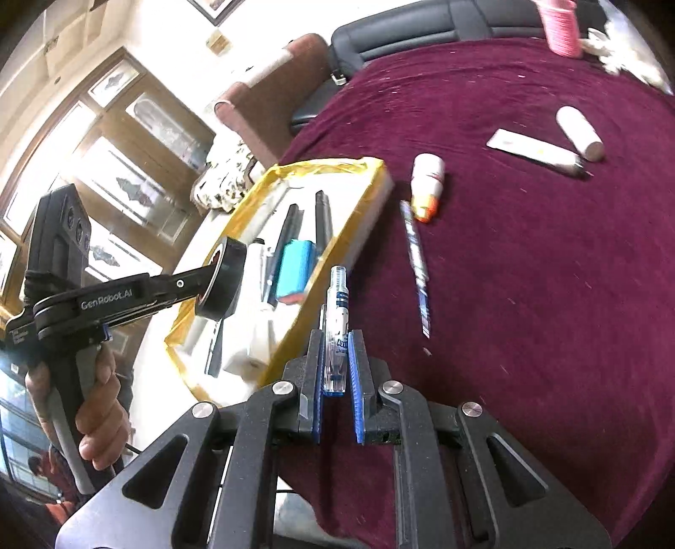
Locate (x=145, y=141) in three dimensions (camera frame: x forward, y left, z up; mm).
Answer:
(2013, 2097, 1481)

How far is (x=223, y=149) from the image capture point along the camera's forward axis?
2.120m

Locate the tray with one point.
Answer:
(363, 177)

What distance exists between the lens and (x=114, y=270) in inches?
79.01

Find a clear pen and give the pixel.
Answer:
(337, 312)

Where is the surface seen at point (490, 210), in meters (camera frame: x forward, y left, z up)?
(0.189, -0.133, 0.056)

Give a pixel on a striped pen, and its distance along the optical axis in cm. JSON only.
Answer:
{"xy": [415, 261], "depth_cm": 20.1}

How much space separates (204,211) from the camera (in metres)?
2.543

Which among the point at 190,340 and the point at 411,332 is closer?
the point at 411,332

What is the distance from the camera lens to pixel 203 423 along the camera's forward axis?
2.20 inches

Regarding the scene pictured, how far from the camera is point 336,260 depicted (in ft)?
0.691

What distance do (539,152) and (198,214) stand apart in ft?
10.254

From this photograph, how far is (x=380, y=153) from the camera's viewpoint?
30.5 cm

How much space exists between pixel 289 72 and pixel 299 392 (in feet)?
5.403

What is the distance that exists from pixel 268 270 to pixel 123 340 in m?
2.956

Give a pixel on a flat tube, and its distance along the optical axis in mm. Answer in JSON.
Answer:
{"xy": [531, 151], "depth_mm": 177}

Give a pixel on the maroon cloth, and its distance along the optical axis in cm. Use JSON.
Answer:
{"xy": [548, 274], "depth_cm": 13.9}

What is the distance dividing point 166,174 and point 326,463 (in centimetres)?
315.3

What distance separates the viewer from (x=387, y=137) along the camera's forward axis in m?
0.317

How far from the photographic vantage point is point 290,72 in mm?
1162

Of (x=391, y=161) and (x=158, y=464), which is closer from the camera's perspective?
(x=158, y=464)

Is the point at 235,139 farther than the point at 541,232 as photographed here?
Yes

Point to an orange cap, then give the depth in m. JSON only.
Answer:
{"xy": [425, 207], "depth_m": 0.210}
